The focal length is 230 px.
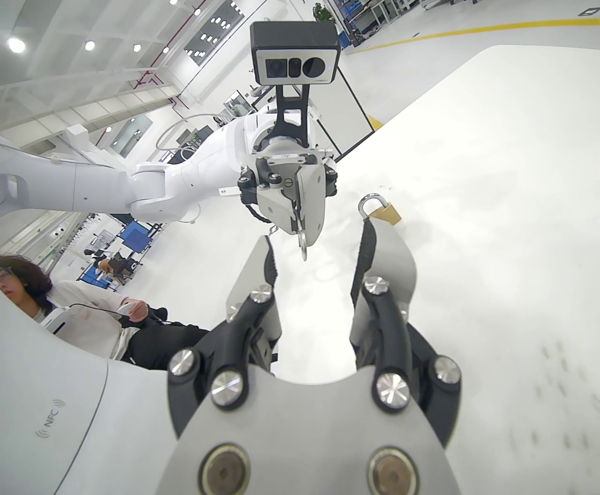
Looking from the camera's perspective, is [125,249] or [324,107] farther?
[125,249]

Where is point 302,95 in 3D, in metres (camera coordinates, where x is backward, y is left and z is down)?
(-0.217, 0.001, -0.138)

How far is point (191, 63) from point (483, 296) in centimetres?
692.1

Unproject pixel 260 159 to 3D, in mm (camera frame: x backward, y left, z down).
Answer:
(-190, 37, -66)

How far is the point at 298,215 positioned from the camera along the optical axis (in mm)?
161

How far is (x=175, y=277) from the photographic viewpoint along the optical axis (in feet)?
11.109

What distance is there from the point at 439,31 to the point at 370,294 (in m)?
4.103

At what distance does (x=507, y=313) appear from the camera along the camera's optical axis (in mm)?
171

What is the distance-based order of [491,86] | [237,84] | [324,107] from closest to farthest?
[491,86] < [324,107] < [237,84]

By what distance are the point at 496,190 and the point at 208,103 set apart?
6.476 metres

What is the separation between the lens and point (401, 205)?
0.328m

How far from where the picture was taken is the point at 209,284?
8.185 ft

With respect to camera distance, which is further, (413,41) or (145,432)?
(413,41)

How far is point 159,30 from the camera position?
13.934 ft

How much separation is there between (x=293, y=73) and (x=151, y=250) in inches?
239.22

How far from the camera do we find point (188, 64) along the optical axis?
500.0cm

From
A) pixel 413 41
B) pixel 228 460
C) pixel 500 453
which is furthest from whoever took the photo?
pixel 413 41

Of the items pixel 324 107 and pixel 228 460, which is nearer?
pixel 228 460

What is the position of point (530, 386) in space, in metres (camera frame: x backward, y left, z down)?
(-0.137, -0.152, 0.101)

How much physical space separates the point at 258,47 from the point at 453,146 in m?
0.310

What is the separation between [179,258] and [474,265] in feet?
14.146

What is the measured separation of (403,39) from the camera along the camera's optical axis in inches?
131.58

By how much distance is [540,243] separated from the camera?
184 millimetres
